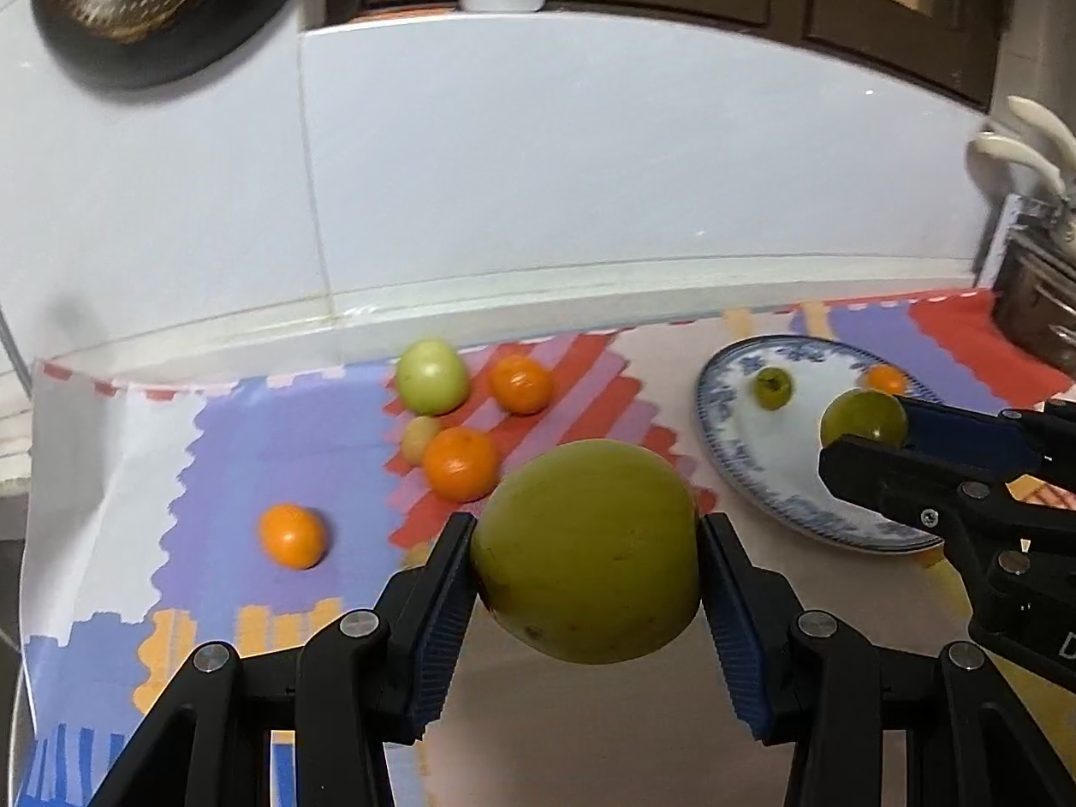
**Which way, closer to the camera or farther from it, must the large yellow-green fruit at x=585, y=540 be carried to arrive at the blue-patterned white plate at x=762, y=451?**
farther

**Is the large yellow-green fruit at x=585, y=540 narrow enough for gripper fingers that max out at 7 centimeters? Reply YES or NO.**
YES.

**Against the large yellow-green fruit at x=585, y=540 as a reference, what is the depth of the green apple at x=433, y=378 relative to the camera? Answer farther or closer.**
farther

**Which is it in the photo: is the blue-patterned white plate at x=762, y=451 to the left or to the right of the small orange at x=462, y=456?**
right

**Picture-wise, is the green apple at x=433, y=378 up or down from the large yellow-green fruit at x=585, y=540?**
up

